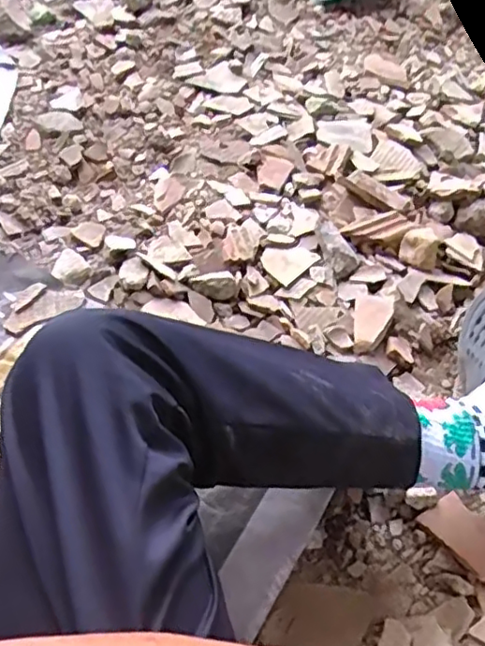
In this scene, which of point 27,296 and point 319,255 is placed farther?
point 319,255

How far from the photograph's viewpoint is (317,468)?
544 millimetres

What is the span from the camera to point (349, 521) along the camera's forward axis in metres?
0.64

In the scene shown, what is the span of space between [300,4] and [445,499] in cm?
87.7

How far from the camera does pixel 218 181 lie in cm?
87.4

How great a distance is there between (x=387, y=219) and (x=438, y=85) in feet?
1.09

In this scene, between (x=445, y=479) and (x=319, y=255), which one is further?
(x=319, y=255)

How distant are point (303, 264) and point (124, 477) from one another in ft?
1.49

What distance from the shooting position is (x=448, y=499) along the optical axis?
25.57 inches

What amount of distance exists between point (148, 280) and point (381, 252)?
0.31m

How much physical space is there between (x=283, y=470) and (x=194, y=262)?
322 millimetres

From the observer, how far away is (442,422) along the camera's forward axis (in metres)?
0.57

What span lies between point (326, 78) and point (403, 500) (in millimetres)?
676

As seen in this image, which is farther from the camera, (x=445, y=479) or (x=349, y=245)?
(x=349, y=245)

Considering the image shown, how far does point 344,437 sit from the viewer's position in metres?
0.53

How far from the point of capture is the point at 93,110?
925mm

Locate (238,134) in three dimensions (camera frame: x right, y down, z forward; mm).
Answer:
(-6, -283, 933)

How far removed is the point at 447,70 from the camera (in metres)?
1.05

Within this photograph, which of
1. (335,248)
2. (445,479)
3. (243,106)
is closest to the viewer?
(445,479)

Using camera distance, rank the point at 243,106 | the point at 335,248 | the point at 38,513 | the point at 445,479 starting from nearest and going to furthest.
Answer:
the point at 38,513 → the point at 445,479 → the point at 335,248 → the point at 243,106

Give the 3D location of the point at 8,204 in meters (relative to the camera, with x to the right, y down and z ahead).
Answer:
(-0.304, -0.154, 0.809)

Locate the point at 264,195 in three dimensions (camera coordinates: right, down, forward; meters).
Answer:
(0.030, -0.176, 0.858)

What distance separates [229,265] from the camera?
777 mm
